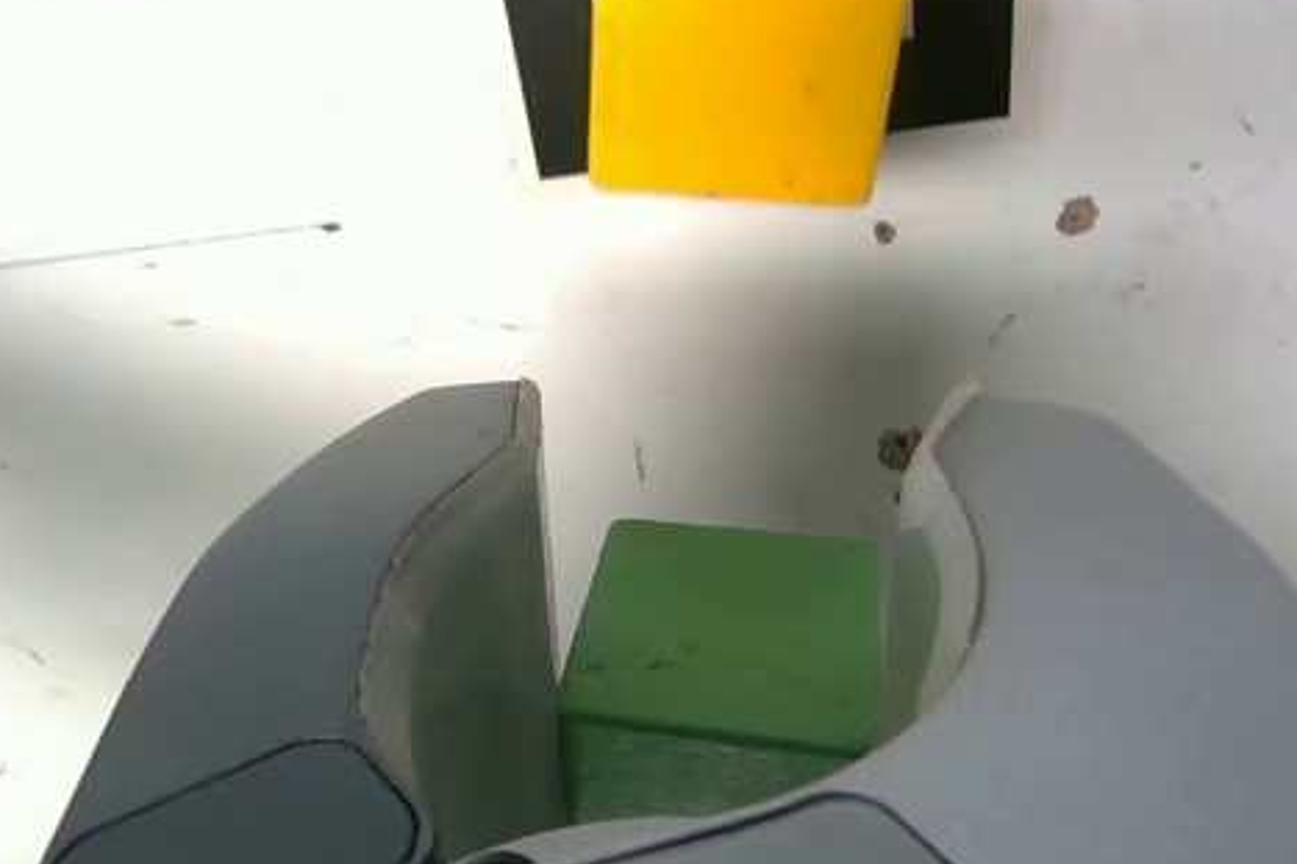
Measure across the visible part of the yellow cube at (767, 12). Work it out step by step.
Physical size ≈ 3.8 cm
Edge pixels: (598, 2), (903, 21)
Apparent size = √((903 − 598)² + (21 − 2)²) = 306 px
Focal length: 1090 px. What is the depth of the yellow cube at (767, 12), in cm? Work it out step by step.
Distance = focal length × physical size / apparent size = 1090 × 3.8 / 306 = 13.5 cm
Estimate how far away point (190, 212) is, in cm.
26.2
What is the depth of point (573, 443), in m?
0.281
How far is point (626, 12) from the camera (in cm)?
13.8
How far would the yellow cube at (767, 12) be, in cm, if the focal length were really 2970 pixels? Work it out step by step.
Distance = focal length × physical size / apparent size = 2970 × 3.8 / 306 = 36.9 cm
